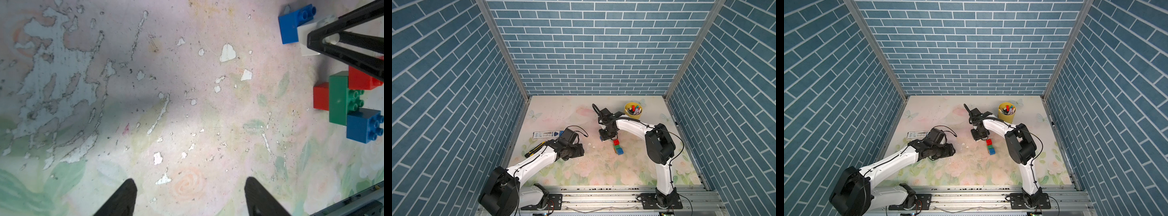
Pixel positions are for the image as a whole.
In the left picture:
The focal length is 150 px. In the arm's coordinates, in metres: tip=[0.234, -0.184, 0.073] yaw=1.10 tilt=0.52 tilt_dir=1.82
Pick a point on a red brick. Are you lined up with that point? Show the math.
Red brick: at (362, 83)
Going straight down, the gripper lands at: (166, 140)
Error right in the picture ~ 0.215 m
Error up in the picture ~ 0.050 m
Picture right, in the arm's axes = (cos(yaw), sin(yaw)) = (cos(1.10), sin(1.10)) = (0.454, 0.891)
Picture up, in the arm's axes = (-sin(yaw), cos(yaw)) = (-0.891, 0.454)
Move = error right * picture right + error up * picture up = 0.215 * (0.454, 0.891) + 0.050 * (-0.891, 0.454) = (0.053, 0.214) m
Goal = tip + move = (0.234, -0.184) + (0.053, 0.214) = (0.287, 0.030) m
Length of the move = sqrt(0.053**2 + 0.214**2) = 0.220 m
Lined up (within 0.02 m)? 0.220 >= 0.02, so no
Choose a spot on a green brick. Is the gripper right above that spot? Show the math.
Green brick: at (339, 99)
Going straight down, the gripper lands at: (166, 140)
Error right in the picture ~ 0.220 m
Error up in the picture ~ 0.028 m
Picture right, in the arm's axes = (cos(yaw), sin(yaw)) = (cos(1.10), sin(1.10)) = (0.454, 0.891)
Picture up, in the arm's axes = (-sin(yaw), cos(yaw)) = (-0.891, 0.454)
Move = error right * picture right + error up * picture up = 0.220 * (0.454, 0.891) + 0.028 * (-0.891, 0.454) = (0.075, 0.209) m
Goal = tip + move = (0.234, -0.184) + (0.075, 0.209) = (0.309, 0.025) m
Length of the move = sqrt(0.075**2 + 0.209**2) = 0.222 m
Lined up (within 0.02 m)? 0.222 >= 0.02, so no
